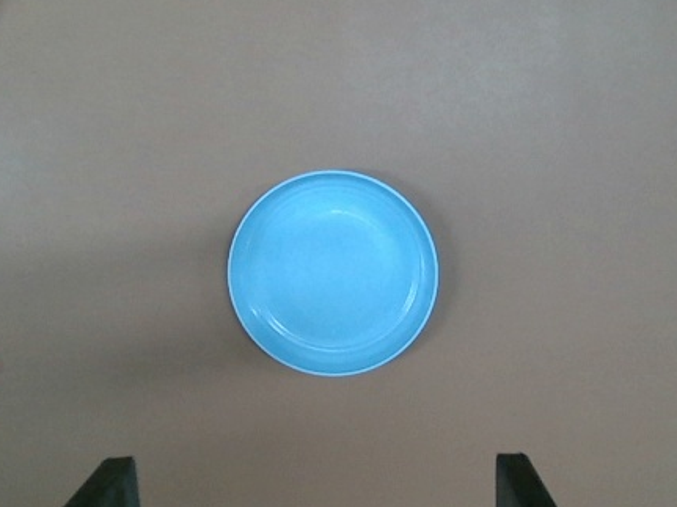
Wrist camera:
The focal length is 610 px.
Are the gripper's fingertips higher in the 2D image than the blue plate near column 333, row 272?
No.
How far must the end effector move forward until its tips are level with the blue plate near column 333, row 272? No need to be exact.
43 centimeters forward.
